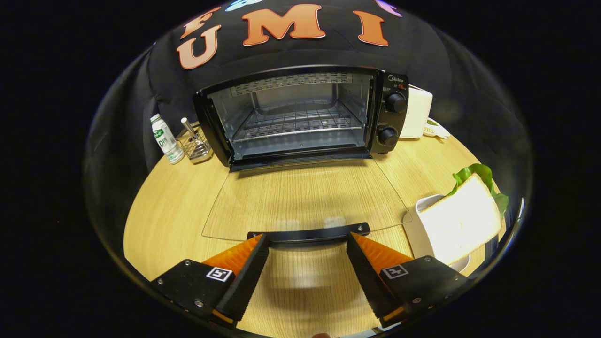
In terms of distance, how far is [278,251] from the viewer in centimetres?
17.3

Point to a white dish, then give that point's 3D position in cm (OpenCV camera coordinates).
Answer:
[425,206], at (17.3, 5.1, 16.7)

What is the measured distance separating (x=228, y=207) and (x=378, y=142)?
288 mm

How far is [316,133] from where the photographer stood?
0.303 m

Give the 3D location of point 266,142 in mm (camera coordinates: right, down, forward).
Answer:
(-76, -73, 291)

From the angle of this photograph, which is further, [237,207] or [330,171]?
[330,171]

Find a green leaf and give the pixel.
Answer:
(486,170)

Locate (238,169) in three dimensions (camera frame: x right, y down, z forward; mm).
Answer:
(-122, -12, 263)

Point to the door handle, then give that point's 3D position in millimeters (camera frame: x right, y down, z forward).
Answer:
(310, 232), at (5, 69, 152)

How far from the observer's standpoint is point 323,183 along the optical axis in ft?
0.819

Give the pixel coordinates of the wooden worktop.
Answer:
(169, 206)

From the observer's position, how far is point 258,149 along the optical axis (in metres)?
0.282

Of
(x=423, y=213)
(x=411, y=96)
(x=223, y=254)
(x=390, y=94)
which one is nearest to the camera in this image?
(x=223, y=254)

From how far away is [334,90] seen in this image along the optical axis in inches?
14.11

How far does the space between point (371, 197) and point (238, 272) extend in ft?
0.694

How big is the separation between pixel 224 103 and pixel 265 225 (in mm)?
239

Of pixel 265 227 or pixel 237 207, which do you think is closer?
pixel 265 227

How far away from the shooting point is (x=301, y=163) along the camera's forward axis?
10.66 inches

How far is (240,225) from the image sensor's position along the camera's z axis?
0.202 m

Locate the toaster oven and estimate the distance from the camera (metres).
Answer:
[300,115], 0.365 metres

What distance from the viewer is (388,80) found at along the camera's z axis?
15.6 centimetres

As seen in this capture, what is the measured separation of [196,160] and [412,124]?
1.782ft

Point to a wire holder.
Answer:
(194, 145)
